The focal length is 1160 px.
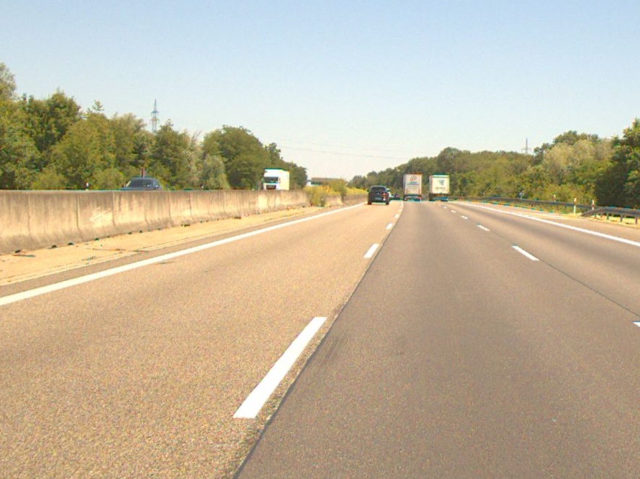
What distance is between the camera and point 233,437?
7140 mm

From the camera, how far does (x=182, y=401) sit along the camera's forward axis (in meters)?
8.30

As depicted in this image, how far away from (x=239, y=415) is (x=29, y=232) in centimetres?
1812

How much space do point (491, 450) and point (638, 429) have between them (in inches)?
46.9

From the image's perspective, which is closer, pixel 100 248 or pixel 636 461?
pixel 636 461

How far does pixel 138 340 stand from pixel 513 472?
5.66m

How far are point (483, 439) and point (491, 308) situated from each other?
7.35 metres

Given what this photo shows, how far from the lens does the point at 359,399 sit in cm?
820

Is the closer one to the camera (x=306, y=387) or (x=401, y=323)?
(x=306, y=387)

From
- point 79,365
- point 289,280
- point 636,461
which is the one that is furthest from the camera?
point 289,280

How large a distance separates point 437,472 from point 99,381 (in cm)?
364

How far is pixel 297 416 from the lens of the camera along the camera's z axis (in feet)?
25.7

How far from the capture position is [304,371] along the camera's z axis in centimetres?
951

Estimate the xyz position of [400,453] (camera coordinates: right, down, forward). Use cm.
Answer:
(46, 117, 670)

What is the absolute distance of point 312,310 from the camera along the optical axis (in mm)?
14006

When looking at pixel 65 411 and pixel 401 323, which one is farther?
pixel 401 323

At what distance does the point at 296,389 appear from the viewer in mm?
8694

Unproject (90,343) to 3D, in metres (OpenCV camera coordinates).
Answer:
(-2.11, 0.91, 11.12)

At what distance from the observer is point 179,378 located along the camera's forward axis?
9.08 m

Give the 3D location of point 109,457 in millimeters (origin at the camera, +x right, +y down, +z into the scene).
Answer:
(-1131, 1126, 6534)

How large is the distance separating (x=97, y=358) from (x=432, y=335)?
3.37 meters

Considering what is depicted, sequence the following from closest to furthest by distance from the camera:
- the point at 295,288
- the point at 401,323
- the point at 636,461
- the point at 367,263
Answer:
1. the point at 636,461
2. the point at 401,323
3. the point at 295,288
4. the point at 367,263

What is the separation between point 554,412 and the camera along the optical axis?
779cm
